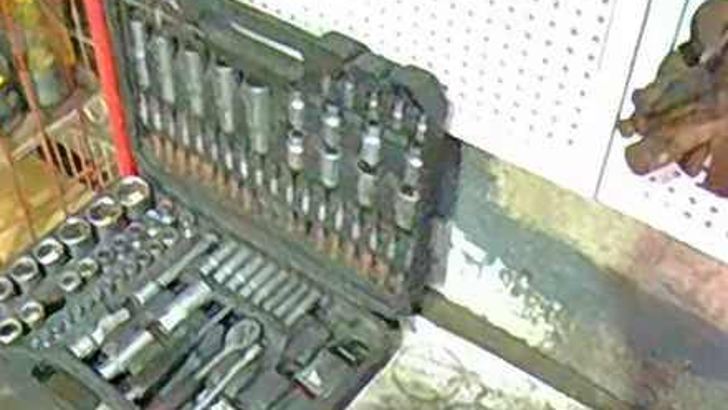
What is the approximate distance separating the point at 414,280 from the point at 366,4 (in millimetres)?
308

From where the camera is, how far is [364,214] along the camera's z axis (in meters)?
0.93

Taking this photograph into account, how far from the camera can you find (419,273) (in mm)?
1017

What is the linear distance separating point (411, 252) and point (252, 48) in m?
0.24

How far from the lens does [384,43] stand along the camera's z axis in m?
0.84

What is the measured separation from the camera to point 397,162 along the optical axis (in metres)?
0.86

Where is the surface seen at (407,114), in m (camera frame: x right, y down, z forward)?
(0.035, -0.074, 0.828)

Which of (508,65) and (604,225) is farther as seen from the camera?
(604,225)

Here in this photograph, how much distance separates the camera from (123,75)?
42.96 inches

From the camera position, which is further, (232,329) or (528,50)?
(232,329)

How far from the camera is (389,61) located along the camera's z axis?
0.82 metres

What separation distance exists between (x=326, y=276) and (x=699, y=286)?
353 mm

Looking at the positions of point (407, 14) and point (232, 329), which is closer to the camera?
point (407, 14)

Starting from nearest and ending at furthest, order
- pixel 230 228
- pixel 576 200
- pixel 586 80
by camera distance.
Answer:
1. pixel 586 80
2. pixel 576 200
3. pixel 230 228

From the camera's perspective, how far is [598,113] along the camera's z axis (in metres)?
0.75

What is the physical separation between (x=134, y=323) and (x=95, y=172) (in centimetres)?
31.1

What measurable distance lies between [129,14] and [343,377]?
0.42m

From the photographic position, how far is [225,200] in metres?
1.05

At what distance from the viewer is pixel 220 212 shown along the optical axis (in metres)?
1.06

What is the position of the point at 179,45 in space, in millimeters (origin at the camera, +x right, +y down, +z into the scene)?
(-183, -158, 977)

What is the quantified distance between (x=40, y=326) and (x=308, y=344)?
26.9 centimetres

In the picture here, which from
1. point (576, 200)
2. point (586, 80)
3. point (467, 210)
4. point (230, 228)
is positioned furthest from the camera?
point (230, 228)

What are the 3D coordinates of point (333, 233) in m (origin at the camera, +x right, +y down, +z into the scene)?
(-0.031, 0.029, 0.982)
